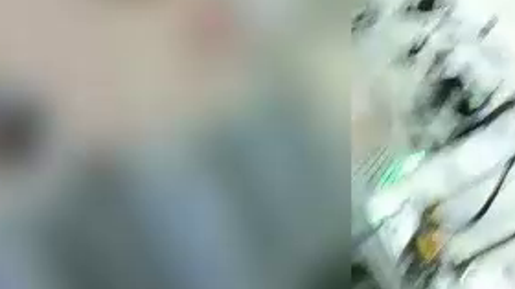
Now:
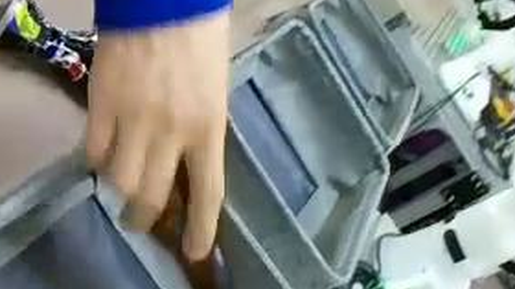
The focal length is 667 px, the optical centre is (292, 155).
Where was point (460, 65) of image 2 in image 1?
[386, 201]
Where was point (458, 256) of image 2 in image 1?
out of view
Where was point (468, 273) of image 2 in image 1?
out of view
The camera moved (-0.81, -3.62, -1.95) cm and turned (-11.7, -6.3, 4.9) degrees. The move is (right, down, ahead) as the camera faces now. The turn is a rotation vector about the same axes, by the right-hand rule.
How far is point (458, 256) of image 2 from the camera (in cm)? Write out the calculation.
Match in image 1: out of view, so can't triangulate
Estimated depth ≈ 106.4 cm
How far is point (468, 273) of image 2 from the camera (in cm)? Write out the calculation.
Match in image 1: out of view, so can't triangulate
Estimated depth ≈ 107.3 cm
